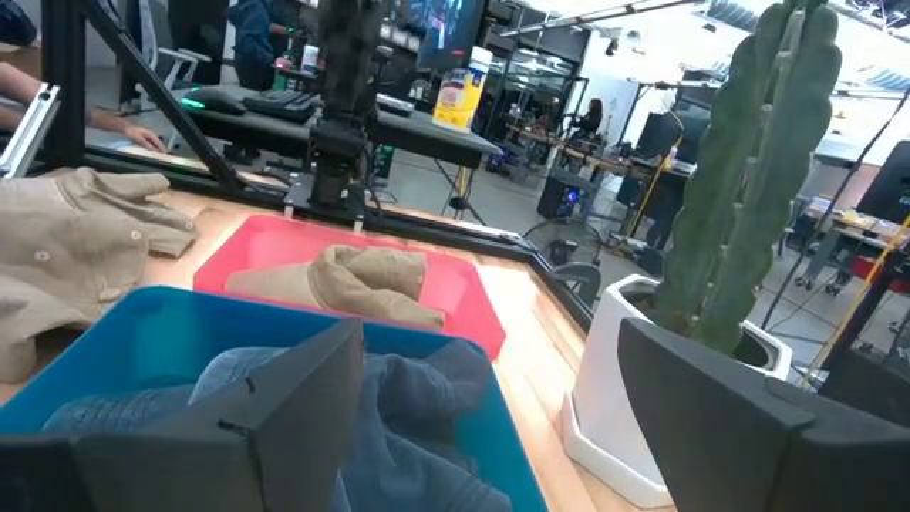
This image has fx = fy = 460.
Question: I need to line up with the beige hat seen at <361, 282>. How far sideways (cm)? No need to be exact. Say it as you would aloud.
Answer: ten centimetres to the left

Question: What's the fingertip-to-target distance if the target is the blue tray seen at <168, 327> (cm)? No need to be exact. Say it as you would aloud.
Answer: thirty-one centimetres

